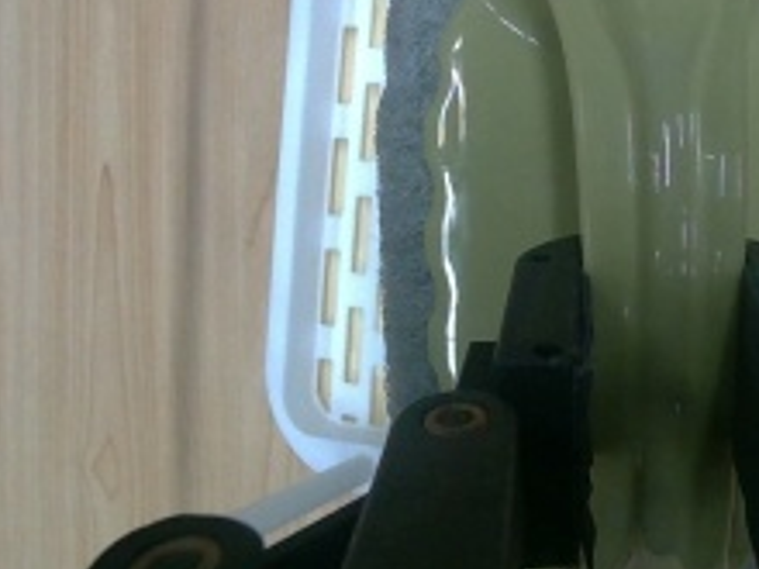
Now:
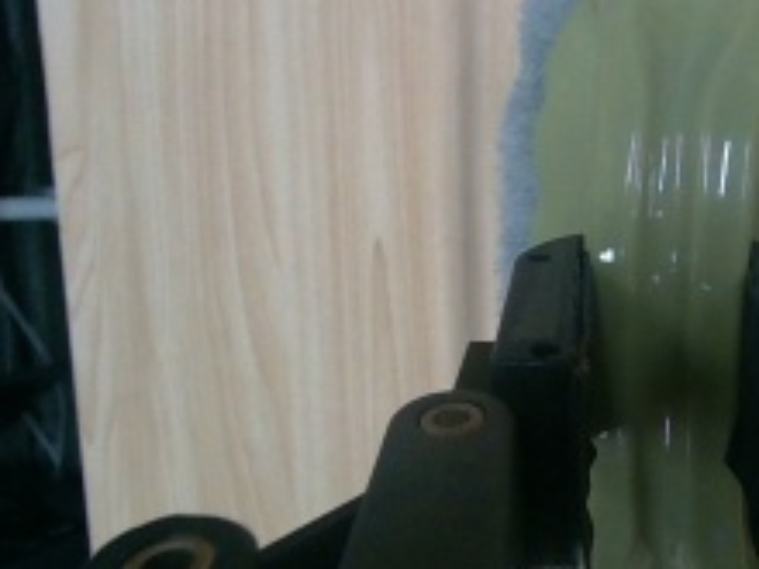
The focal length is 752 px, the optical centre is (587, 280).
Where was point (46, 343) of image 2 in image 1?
out of view
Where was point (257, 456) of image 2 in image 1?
out of view
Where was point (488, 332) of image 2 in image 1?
[206, 241]
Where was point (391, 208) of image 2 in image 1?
[121, 135]
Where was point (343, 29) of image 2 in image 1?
out of view
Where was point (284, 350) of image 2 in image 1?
[0, 273]
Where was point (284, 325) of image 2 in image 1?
[2, 249]
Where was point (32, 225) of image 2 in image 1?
out of view
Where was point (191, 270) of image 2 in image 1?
out of view
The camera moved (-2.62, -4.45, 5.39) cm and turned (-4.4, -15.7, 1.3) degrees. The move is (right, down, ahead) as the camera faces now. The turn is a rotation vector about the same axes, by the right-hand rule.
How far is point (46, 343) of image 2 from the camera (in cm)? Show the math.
In image 1: out of view, so can't triangulate
Estimated depth ≈ 137.2 cm
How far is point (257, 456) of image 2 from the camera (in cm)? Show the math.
In image 1: out of view, so can't triangulate
Estimated depth ≈ 27.1 cm
